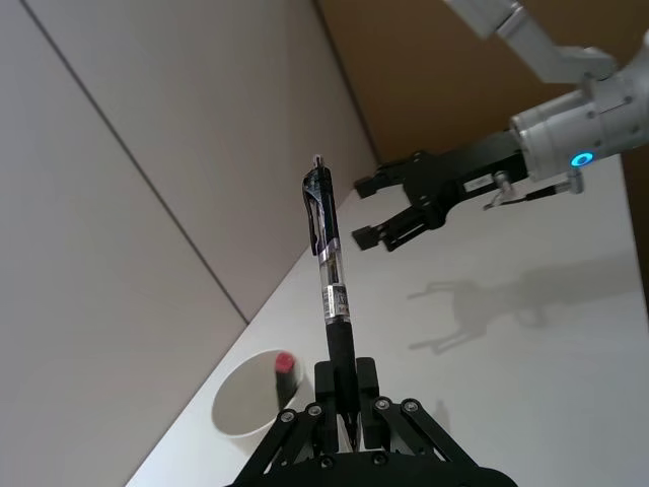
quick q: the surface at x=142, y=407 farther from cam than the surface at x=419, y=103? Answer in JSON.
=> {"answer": false}
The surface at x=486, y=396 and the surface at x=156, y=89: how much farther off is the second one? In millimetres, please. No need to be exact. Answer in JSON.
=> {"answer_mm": 163}
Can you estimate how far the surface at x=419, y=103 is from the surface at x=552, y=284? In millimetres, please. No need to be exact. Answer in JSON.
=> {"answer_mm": 548}
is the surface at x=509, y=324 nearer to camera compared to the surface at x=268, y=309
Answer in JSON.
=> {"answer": true}
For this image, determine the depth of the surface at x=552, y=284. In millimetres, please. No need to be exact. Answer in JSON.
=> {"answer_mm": 480}
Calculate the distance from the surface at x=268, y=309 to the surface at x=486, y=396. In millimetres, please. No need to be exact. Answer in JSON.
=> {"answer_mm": 366}
